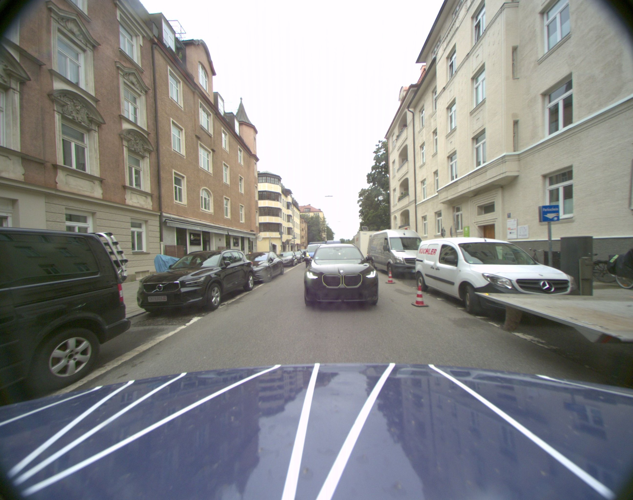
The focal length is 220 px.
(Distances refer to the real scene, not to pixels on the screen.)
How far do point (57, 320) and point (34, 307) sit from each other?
0.27 m

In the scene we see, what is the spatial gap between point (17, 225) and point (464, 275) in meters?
13.2

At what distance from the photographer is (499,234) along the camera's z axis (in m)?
12.3

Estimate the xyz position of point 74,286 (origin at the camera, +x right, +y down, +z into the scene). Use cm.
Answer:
(-312, 44, 285)

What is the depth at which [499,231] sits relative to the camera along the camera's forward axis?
40.3ft

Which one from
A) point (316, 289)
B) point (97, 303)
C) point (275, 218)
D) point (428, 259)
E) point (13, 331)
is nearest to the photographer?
point (13, 331)

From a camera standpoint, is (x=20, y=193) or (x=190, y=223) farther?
(x=190, y=223)

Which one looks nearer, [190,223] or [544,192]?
[544,192]

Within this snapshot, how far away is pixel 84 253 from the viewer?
10.4 ft

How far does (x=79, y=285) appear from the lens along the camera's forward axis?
292cm

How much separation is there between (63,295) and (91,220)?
374 inches

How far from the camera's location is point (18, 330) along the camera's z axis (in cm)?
227

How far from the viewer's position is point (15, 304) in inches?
90.0

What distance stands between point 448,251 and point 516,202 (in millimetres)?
8658

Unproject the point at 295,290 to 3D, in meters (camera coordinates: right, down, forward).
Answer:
(-0.89, 1.52, 8.94)

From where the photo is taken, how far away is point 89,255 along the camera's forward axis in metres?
3.26

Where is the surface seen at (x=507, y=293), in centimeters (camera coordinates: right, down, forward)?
(370, 79, 433)

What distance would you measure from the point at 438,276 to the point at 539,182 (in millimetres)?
8323

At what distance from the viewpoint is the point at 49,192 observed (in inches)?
304

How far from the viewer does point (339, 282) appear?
17.1ft

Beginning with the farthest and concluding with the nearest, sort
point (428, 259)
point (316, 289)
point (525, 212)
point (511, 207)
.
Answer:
point (511, 207), point (525, 212), point (428, 259), point (316, 289)

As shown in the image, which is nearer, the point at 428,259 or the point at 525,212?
the point at 428,259

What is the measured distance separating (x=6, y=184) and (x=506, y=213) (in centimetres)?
2008
